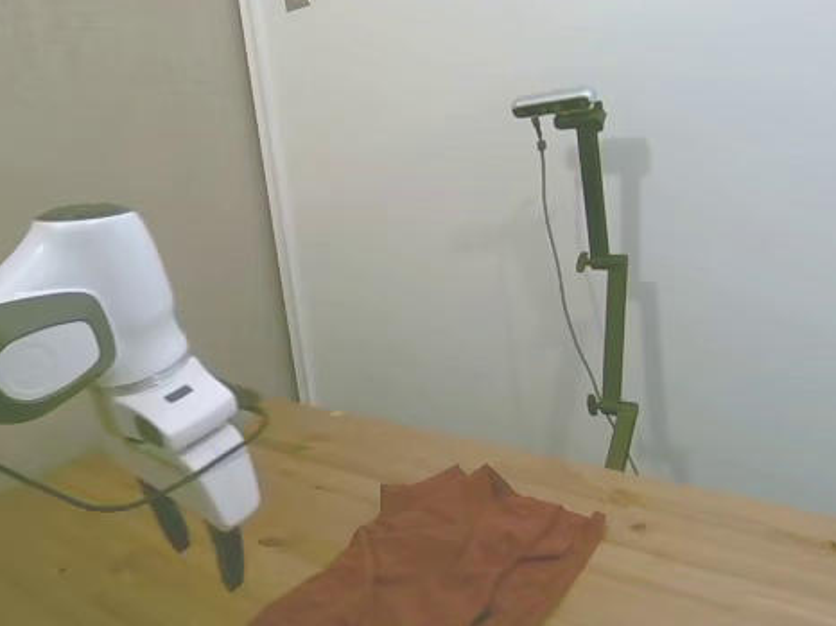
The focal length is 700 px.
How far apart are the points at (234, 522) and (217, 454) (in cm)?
5.4
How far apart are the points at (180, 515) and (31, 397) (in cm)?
25.2
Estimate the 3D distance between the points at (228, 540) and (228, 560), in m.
0.021
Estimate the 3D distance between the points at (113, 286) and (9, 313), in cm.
7.2
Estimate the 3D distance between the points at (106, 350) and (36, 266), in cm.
7.2
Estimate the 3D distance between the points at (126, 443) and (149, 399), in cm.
12.1
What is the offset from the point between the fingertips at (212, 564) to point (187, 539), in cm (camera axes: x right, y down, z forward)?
-2.8, -1.5, 2.5
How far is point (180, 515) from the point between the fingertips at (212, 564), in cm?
5.4
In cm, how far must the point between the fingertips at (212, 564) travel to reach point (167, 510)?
6.4
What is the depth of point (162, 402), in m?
0.524
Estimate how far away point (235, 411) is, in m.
0.527
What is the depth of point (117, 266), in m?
0.493
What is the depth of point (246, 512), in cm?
53.1
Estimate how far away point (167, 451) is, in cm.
53.1
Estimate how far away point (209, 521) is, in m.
0.578
